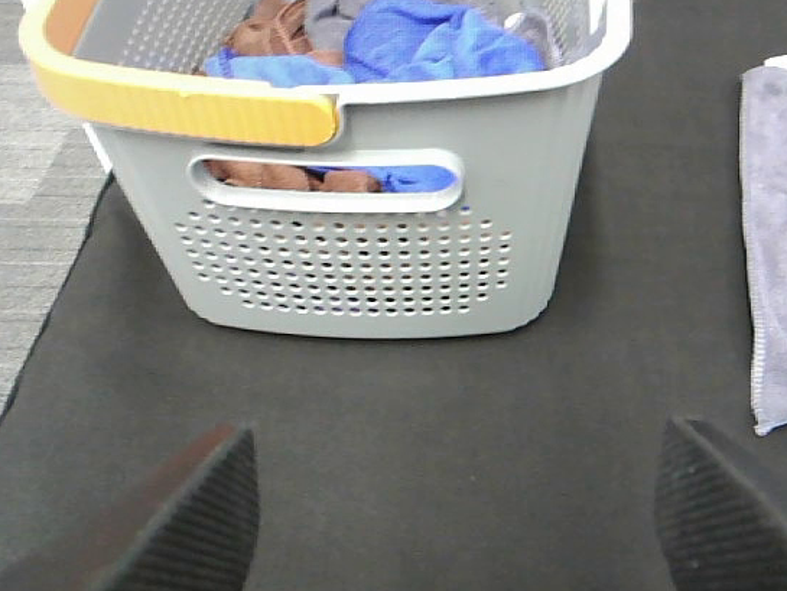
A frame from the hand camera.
the basket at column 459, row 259 forward offset from the fingertips along the gripper's axis - 24.4 centimeters
gap fingertips the yellow handle - 23.7 centimeters
the blue cloth at column 405, row 38 gripper-relative location - left by 2.9 centimeters / up by 5.6 centimeters / forward by 43.5 centimeters
hand lateral shift for the basket - right by 0.6 centimeters
